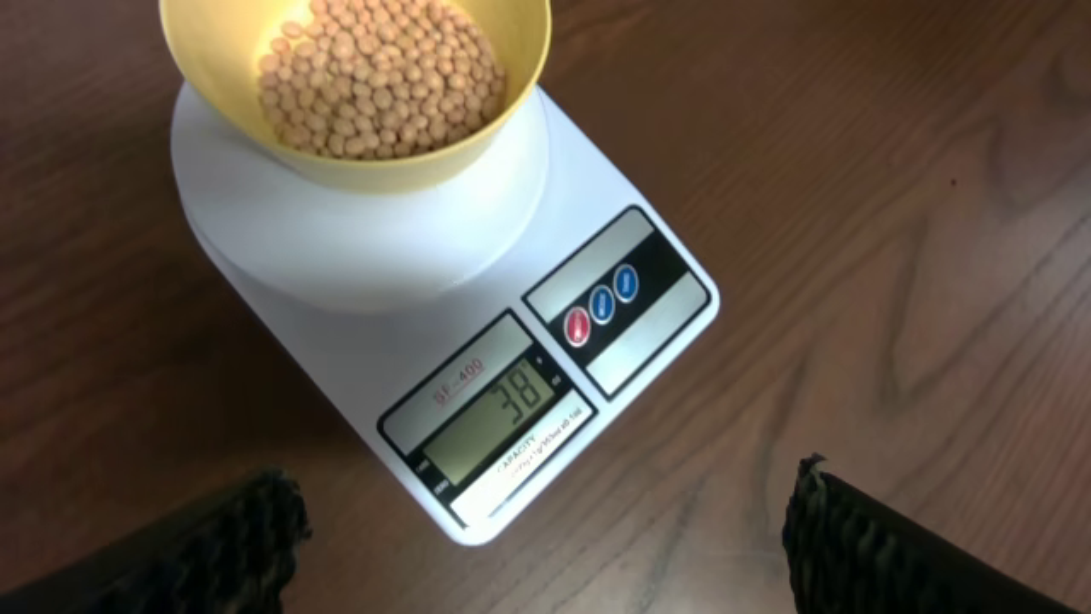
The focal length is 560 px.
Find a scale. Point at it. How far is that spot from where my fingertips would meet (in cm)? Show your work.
Where the fingertips would meet: pixel (545, 504), depth ~ 9.5 cm
Scale: pixel (483, 304), depth ~ 21.7 cm
Forward = object depth - fingertip depth = 21.7 - 9.5 = 12.2 cm
Right of the fingertips ~ -2.6 cm
Down from the fingertips ~ -3.5 cm
Distance = sqrt(forward**2 + right**2 + down**2) = sqrt(12.2**2 + (-2.6)**2 + (-3.5)**2) = 13.0 cm
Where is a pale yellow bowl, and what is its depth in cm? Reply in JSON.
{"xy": [222, 31], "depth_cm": 18.4}
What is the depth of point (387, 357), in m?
0.206
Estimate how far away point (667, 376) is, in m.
0.244
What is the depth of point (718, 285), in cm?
26.0
